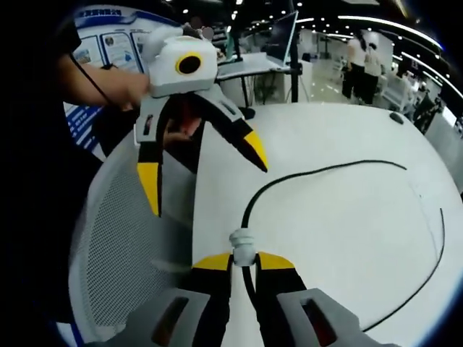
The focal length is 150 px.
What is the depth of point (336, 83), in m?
2.917
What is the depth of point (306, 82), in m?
1.584
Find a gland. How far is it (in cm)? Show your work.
Pixel: (244, 243)
Opposite edges: (232, 249), (254, 245)
Apparent size = sqrt((254 - 232)^2 + (249 - 245)^2) = 22 px
Actual size: about 1.8 cm
Depth = focal length * actual size / apparent size = 150 * 1.8 / 22 = 12.3 cm
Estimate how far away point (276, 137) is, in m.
0.391
